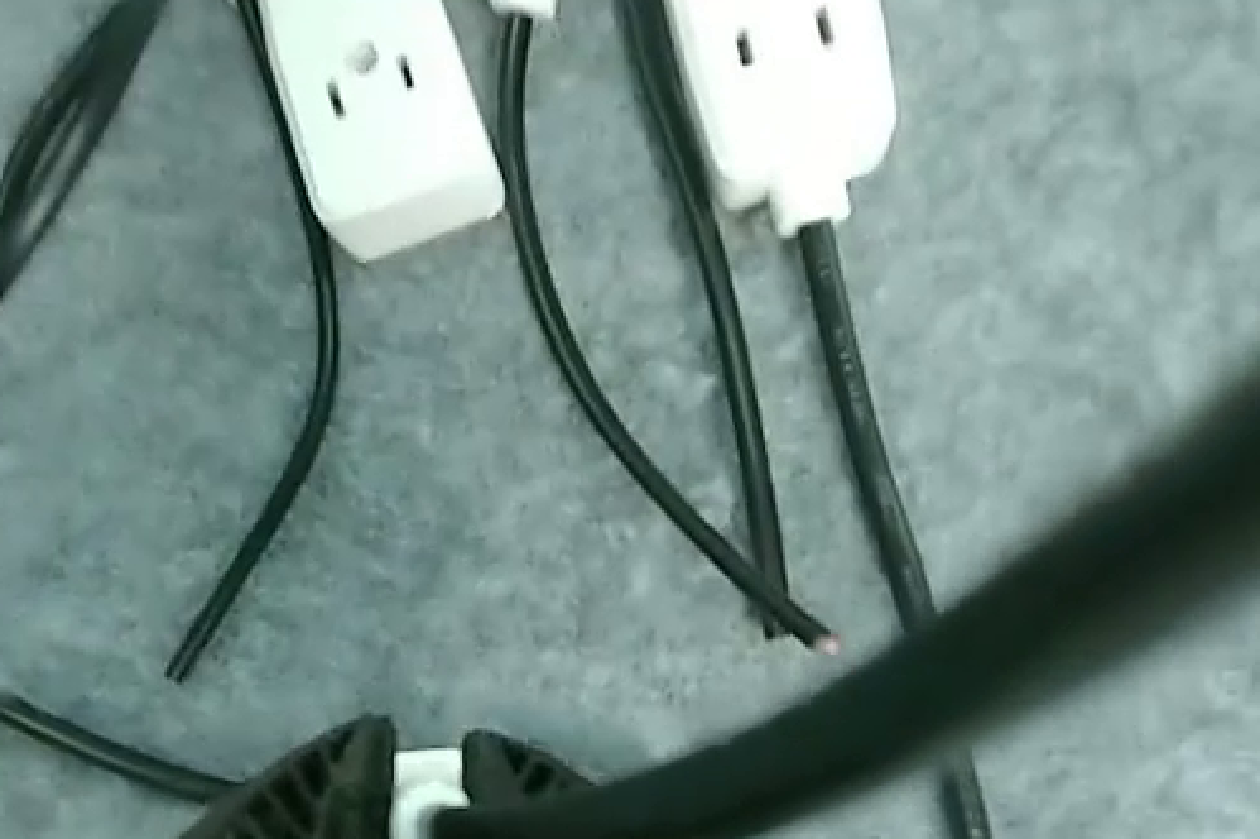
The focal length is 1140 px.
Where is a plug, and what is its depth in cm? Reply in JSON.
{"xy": [400, 165], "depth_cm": 18.0}
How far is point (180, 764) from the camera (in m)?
0.196
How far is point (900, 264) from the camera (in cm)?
18.3
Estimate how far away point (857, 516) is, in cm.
18.0
